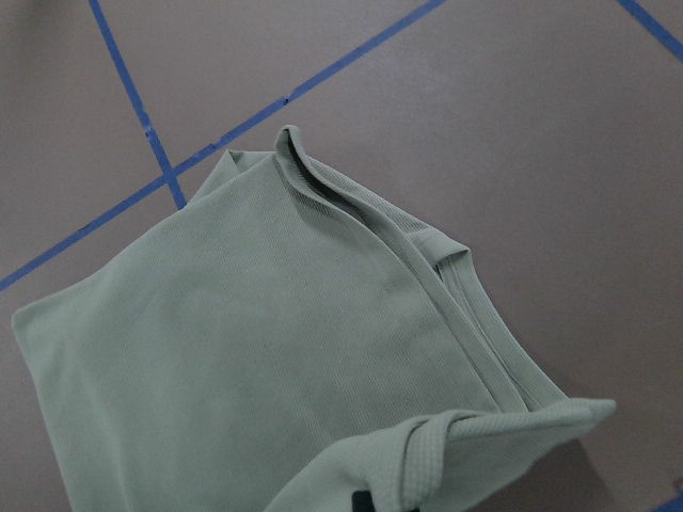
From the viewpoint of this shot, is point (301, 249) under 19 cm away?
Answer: No.
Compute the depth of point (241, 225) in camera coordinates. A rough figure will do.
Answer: Approx. 41 cm.
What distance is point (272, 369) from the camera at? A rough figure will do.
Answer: Approx. 37 cm.
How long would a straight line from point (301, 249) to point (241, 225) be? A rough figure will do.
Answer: Approx. 6 cm.
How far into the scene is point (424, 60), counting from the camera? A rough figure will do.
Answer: Approx. 42 cm.
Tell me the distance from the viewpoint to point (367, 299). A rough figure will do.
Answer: Approx. 36 cm.
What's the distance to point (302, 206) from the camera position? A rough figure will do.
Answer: Approx. 40 cm.
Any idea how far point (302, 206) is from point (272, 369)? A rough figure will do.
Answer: Approx. 13 cm.
